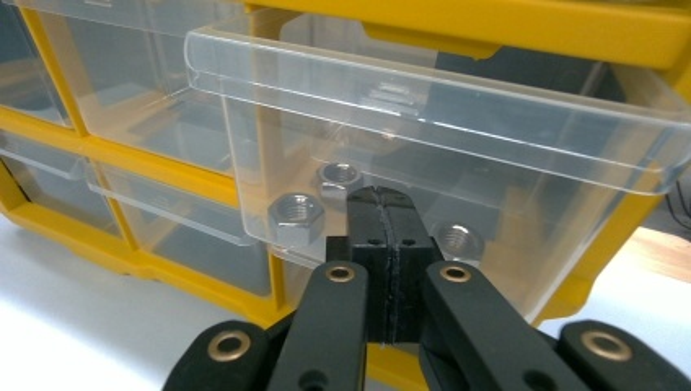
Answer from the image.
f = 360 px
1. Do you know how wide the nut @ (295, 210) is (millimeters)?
Looks like 21 millimeters.
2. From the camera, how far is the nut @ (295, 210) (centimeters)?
Close to 13.0 centimeters.
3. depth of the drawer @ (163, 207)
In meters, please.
I'd estimate 0.192 meters.
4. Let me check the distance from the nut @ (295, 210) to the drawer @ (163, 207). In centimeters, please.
I get 10.1 centimeters.
